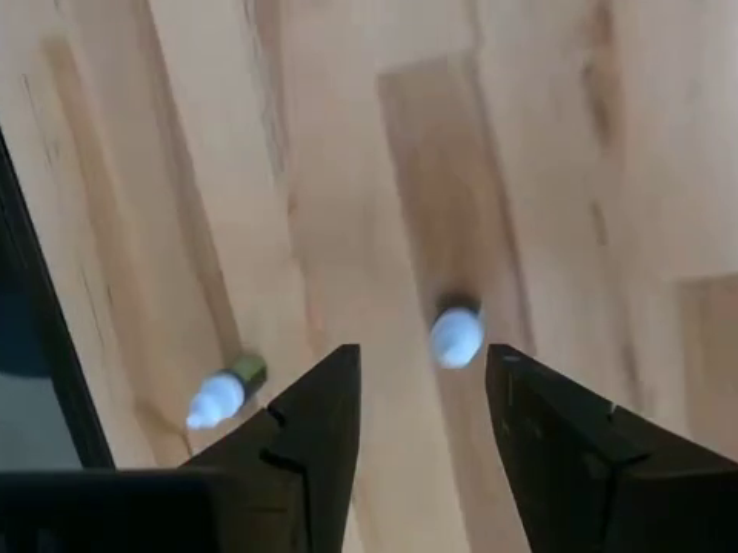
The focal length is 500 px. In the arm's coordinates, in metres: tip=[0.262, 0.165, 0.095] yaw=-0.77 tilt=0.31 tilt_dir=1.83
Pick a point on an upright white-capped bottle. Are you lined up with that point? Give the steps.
Upright white-capped bottle: pixel (455, 334)
Spot straight below the gripper: (476, 274)
Error right in the image ≈ -0.004 m
Error up in the image ≈ -0.018 m
Image right, in the arm's axes = (cos(yaw), sin(yaw)) = (cos(-0.77), sin(-0.77)) = (0.718, -0.696)
Image up, in the arm's axes = (-sin(yaw), cos(yaw)) = (0.696, 0.718)
Move = error right · image right + error up · image up = -0.004 · (0.718, -0.696) + (-0.018) · (0.696, 0.718) = (-0.015, -0.010) m
Goal = tip + move = (0.262, 0.165) + (-0.015, -0.010) = (0.247, 0.155) m
Distance to move = √((-0.015)² + (-0.010)²) = 0.018 m
Lined up (within 0.02 m)? 0.018 < 0.02, so yes
